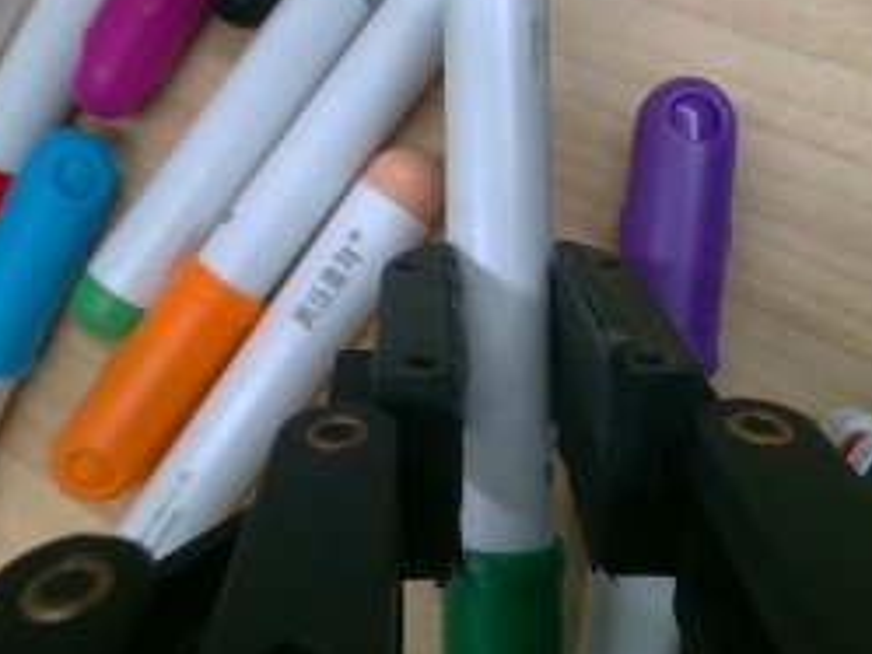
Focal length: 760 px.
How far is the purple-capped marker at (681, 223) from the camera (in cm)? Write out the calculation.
Physical size ≈ 1.7 cm
Endpoints: (620, 219), (729, 227)
Size in pixels = √((729 - 620)² + (227 - 219)²) = 109 px
Depth = focal length × physical size / size in pixels = 760 × 1.7 / 109 = 11.9 cm
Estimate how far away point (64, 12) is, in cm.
14.2
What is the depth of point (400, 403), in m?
0.07
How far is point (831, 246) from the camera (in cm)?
12.5
